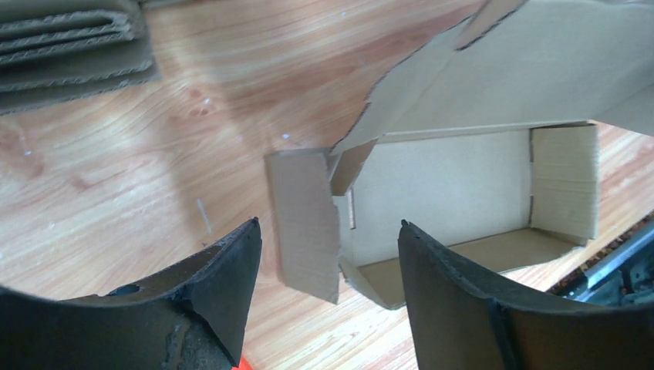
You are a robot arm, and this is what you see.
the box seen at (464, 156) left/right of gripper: right
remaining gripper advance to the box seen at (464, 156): 10.9 centimetres
